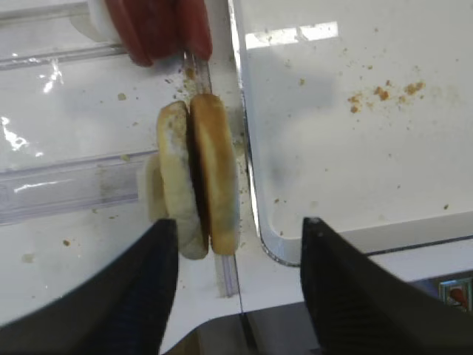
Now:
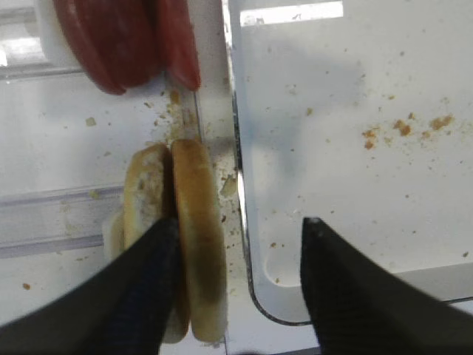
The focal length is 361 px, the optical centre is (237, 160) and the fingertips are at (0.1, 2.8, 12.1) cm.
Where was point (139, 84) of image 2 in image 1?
[163, 57]
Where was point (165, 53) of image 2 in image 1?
[184, 27]
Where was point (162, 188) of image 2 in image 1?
[185, 128]
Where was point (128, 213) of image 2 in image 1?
[161, 143]
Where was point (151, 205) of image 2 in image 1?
[178, 138]
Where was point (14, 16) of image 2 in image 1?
[61, 11]
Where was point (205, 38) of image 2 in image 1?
[213, 23]
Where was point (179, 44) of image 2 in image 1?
[196, 15]
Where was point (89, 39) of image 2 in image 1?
[127, 12]
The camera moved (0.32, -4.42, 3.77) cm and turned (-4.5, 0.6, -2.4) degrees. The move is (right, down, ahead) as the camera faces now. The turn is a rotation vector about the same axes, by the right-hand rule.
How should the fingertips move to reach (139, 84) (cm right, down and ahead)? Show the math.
In image 1: (163, 57)
Lens distortion: small
With the camera's turn undone = (163, 57) rotated by (4.5, -0.6, 2.4) degrees = (162, 22)
Disparity in y = 22 − 84 = -62 px
Pixels from centre = 22 − 160 = -138 px
Depth = (focal length × move down − pixels from centre × move ahead) / disparity = (361 × (-4.42) − (-138) × 3.77) / (-62) = (-1595.62 − (-520.26)) / (-62) = -1075.36 / (-62) = 17.3 cm
Right of the camera = (x − centre x) × depth / focal length = (139 − 237) × 17.3 / 361 = -4.7 cm
Down from the camera = (y − centre y) × depth / focal length = (84 − 160) × 17.3 / 361 = -3.6 cm
From the fingertips = (right, down, depth) − fingertips = (-4.7, -3.6, 17.3) − (0.1, 2.8, 12.1) = (-4.8, -6.4, 5.2) cm
Between the fingers? no
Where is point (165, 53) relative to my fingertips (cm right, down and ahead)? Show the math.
In image 1: (184, 27)
Lens distortion: small
With the camera's turn undone = (184, 27) rotated by (4.5, -0.6, 2.4) degrees = (185, -9)
Disparity in y = -9 − 53 = -62 px
Pixels from centre = -9 − 160 = -169 px
Depth = (focal length × move down − pixels from centre × move ahead) / disparity = (361 × (-4.42) − (-169) × 3.77) / (-62) = (-1595.62 − (-637.13)) / (-62) = -958.49 / (-62) = 15.5 cm
Right of the camera = (x − centre x) × depth / focal length = (165 − 237) × 15.5 / 361 = -3.1 cm
Down from the camera = (y − centre y) × depth / focal length = (53 − 160) × 15.5 / 361 = -4.6 cm
From the fingertips = (right, down, depth) − fingertips = (-3.1, -4.6, 15.5) − (0.1, 2.8, 12.1) = (-3.2, -7.4, 3.4) cm
Between the fingers? no
